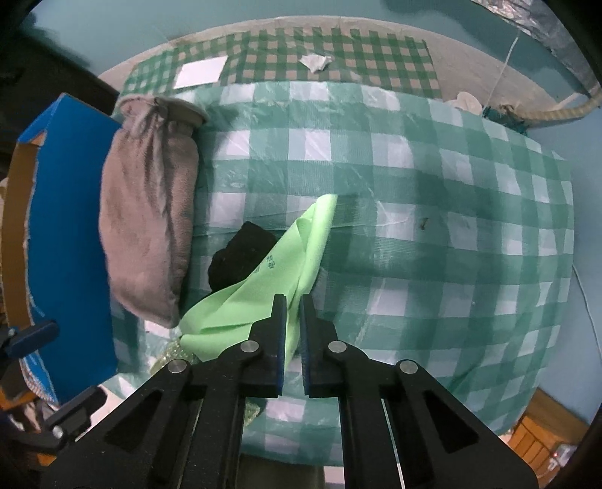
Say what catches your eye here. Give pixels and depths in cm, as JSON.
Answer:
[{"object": "light green cloth", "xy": [241, 312], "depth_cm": 13.2}, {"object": "green checkered tablecloth", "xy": [433, 263], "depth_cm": 16.2}]

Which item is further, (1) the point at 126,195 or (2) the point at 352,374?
(1) the point at 126,195

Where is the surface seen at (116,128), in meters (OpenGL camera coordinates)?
(-0.194, 0.128, -0.179)

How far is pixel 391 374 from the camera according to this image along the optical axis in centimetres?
6.6

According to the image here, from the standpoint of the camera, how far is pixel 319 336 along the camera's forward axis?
8.6 cm

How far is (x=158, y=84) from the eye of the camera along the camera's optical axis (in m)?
0.605

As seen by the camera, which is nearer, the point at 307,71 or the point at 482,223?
the point at 482,223

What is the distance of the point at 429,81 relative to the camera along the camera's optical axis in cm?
45.3

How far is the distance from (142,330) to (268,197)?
19.1 centimetres

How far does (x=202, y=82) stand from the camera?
1.876 feet

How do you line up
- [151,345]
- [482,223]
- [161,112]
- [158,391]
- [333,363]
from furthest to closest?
[151,345] > [482,223] > [161,112] > [333,363] > [158,391]

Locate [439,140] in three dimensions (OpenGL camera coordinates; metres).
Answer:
(0.132, 0.092, -0.161)

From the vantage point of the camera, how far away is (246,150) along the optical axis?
0.605ft

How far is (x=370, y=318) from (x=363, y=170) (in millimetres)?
117

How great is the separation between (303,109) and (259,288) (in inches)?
6.01

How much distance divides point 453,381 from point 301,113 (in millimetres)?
288

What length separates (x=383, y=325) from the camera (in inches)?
6.58

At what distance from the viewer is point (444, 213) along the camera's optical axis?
161 millimetres
